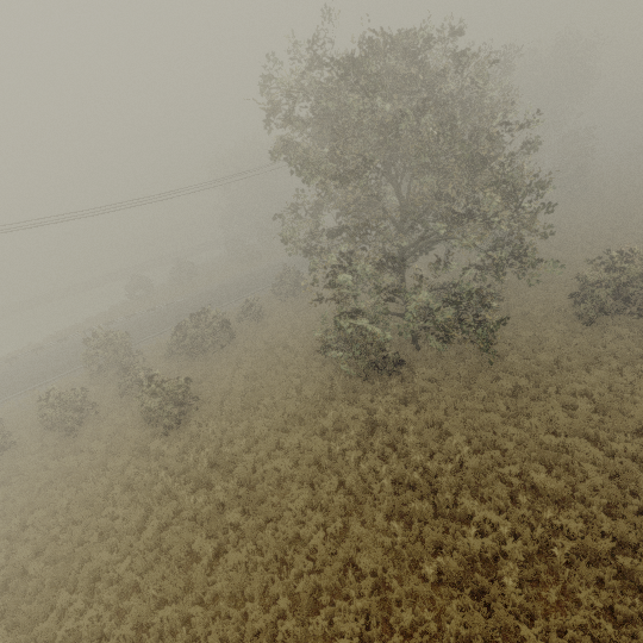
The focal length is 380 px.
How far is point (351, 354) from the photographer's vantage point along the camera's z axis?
1837 cm

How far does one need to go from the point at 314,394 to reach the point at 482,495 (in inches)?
344

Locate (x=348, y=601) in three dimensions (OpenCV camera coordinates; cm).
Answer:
(63, 708, 1014)

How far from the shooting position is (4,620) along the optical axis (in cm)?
1123

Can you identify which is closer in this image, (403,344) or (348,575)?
(348,575)

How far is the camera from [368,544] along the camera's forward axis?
1137cm

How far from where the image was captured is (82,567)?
41.6 ft

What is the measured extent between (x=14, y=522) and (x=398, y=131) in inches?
805

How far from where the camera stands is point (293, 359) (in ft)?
73.3

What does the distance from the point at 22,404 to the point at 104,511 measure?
1564cm

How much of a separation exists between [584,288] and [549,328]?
2.49 meters

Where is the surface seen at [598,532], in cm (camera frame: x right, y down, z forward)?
(702, 537, 1056)

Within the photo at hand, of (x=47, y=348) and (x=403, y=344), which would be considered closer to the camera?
(x=403, y=344)

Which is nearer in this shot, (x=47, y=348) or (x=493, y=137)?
(x=493, y=137)

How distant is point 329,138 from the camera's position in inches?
613

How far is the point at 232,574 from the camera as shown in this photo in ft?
36.9

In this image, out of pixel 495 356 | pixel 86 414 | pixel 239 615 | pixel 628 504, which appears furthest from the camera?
pixel 86 414

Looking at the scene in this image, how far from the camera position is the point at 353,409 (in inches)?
672

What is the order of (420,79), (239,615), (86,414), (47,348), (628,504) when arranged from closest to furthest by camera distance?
1. (239,615)
2. (628,504)
3. (420,79)
4. (86,414)
5. (47,348)

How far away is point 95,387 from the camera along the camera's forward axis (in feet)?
80.9

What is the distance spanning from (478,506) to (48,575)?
13694 millimetres
